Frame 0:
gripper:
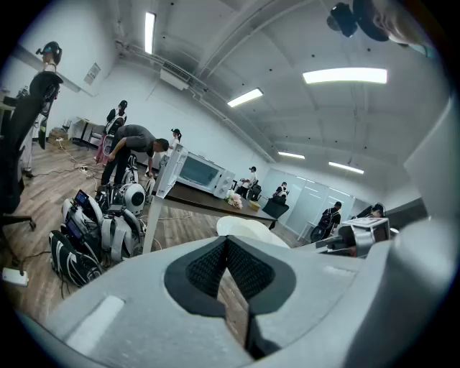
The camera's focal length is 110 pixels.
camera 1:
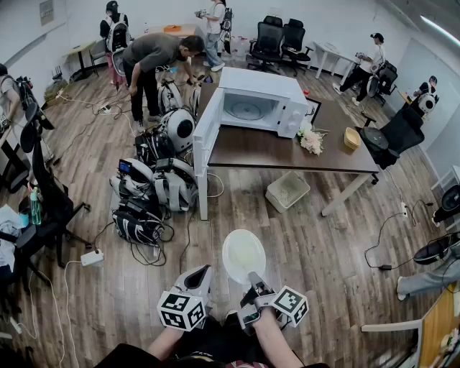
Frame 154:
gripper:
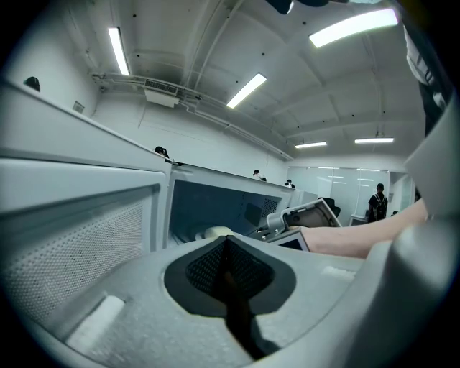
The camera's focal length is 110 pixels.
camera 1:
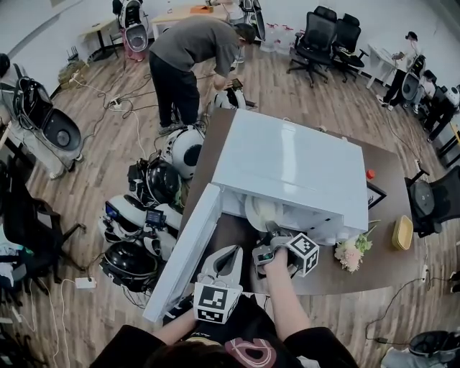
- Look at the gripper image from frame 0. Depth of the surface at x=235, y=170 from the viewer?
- It's about 16.3 feet away.
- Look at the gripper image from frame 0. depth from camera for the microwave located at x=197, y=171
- Close to 2.8 feet.
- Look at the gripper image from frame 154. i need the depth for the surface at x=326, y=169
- It's roughly 11.4 feet from the lens.
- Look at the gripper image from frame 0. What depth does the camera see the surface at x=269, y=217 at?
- Roughly 3.7 feet from the viewpoint.
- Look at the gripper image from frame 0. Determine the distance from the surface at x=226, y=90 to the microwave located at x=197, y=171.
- They're about 12.9 feet apart.
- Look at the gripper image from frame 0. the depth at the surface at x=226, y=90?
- I'd estimate 10.4 feet.
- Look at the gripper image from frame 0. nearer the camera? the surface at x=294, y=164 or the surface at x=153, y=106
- The surface at x=153, y=106 is the nearer one.
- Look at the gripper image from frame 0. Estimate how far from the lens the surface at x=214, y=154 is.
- Roughly 14.0 feet from the viewpoint.
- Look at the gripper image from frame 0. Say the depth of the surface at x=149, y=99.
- It's 8.4 feet away.
